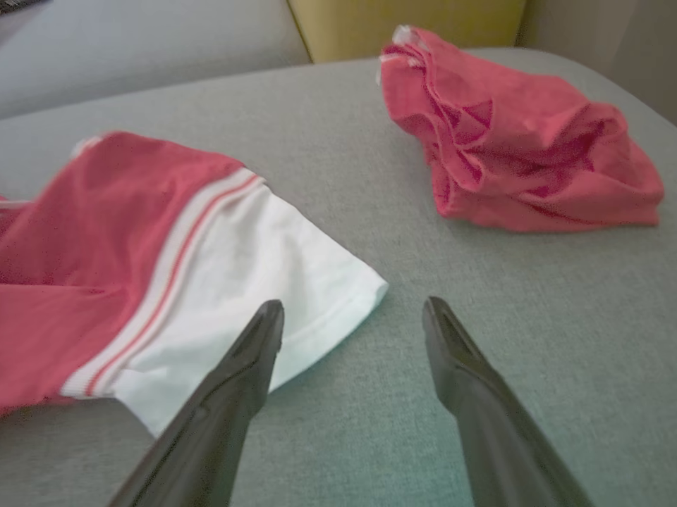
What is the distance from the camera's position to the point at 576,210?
0.191 meters

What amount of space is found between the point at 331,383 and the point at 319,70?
329mm

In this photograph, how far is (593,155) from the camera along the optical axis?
185 millimetres

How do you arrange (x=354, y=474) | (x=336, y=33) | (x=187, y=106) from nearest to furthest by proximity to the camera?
1. (x=354, y=474)
2. (x=187, y=106)
3. (x=336, y=33)

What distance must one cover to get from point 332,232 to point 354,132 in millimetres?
107

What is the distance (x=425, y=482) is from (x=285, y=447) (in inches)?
2.39

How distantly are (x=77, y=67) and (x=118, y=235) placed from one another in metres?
0.509

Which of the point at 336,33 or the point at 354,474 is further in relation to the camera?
the point at 336,33

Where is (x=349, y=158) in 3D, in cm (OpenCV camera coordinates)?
(0.8, -6.8, 25.6)

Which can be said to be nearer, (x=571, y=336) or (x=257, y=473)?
(x=257, y=473)

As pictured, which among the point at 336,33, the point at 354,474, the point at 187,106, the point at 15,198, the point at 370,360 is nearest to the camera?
the point at 354,474

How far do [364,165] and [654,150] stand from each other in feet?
0.727

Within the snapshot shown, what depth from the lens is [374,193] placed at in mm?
231

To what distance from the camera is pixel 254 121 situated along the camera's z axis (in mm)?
297

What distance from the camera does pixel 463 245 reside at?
0.201 meters

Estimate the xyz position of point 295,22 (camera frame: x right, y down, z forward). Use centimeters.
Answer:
(-7.5, -41.0, 64.5)

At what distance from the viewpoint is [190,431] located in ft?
0.210

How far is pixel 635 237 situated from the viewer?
0.656ft

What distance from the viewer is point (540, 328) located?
0.555 ft

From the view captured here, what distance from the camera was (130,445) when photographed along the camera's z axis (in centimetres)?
14.7

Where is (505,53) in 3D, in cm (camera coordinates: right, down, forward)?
(20.1, -24.1, 42.7)

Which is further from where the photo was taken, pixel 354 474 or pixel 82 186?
pixel 82 186

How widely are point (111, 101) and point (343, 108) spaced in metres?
0.239
